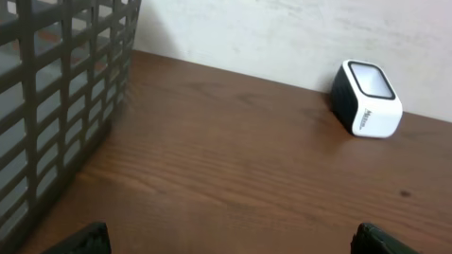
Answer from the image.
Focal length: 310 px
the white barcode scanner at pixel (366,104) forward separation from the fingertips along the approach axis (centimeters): 37.8
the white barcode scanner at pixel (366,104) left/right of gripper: right
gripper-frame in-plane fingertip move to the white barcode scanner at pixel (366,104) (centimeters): 21.4 right; 10.2 down
